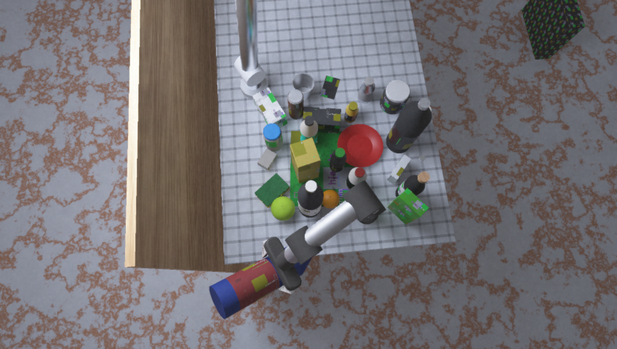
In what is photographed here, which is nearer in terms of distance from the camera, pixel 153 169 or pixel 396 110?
pixel 153 169

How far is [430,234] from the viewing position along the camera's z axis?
4.150 feet

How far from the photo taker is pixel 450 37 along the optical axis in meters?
2.523

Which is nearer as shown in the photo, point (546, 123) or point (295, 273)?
point (295, 273)

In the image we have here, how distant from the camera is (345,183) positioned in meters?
1.303

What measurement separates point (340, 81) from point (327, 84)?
5.0cm

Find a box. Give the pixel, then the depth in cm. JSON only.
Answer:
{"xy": [399, 169], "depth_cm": 125.4}

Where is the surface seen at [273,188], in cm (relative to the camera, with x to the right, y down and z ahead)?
(-11.5, 4.7, 127.0)

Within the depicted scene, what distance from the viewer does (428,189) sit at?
1304mm

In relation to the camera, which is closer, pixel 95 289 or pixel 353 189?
pixel 353 189

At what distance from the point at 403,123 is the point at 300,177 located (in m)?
0.362

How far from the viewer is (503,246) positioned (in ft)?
7.131

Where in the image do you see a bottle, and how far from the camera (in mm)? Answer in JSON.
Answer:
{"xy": [409, 126], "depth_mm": 1113}

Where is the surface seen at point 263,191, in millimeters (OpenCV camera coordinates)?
(-148, 57, 1268)

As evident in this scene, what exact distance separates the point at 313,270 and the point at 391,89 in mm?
1206

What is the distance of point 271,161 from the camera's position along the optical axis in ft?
4.245

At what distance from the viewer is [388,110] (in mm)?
1344

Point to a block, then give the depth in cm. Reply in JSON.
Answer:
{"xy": [267, 159], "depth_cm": 129.5}

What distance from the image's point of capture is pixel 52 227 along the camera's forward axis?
2183 millimetres

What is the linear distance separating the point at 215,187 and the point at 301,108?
1.800ft
